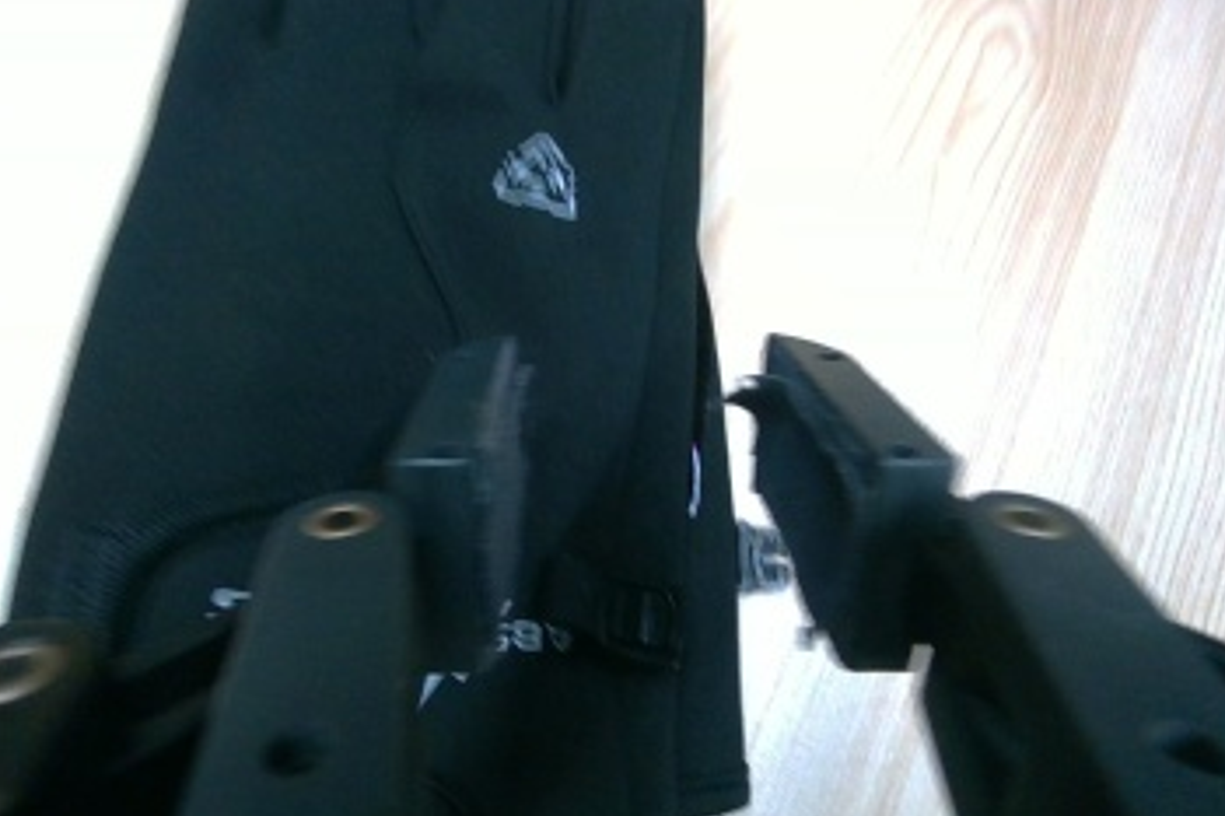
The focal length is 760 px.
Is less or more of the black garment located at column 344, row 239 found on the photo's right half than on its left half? Less.
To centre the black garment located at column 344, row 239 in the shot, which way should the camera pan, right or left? Left.
